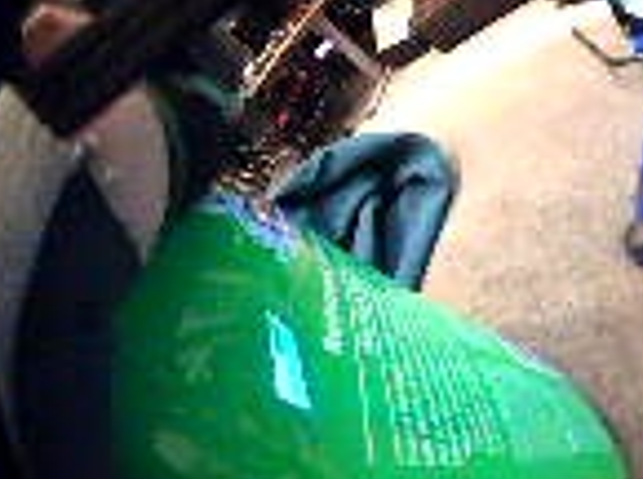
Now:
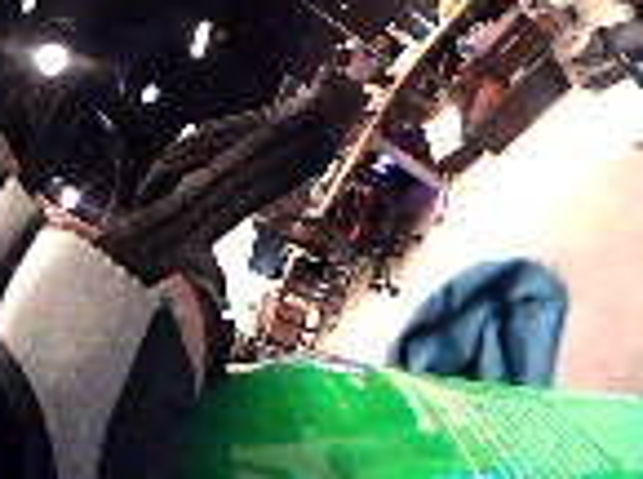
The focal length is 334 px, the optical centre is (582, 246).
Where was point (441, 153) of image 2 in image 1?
[385, 42]
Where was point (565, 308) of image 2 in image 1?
[453, 195]
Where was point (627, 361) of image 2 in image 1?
[507, 261]
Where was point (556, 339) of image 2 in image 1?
[437, 228]
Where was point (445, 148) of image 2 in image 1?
[390, 38]
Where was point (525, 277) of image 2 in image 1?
[417, 155]
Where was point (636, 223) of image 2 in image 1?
[549, 113]
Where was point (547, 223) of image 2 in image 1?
[457, 105]
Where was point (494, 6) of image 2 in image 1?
out of view
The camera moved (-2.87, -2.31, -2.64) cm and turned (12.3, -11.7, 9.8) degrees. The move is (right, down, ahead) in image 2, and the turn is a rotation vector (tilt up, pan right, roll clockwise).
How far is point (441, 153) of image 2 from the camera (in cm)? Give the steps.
In image 1: (385, 42)
Lens distortion: too large to triangulate
Depth ≈ 183.4 cm
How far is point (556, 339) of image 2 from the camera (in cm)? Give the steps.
In image 1: (437, 228)
Lens distortion: too large to triangulate
Depth ≈ 25.0 cm
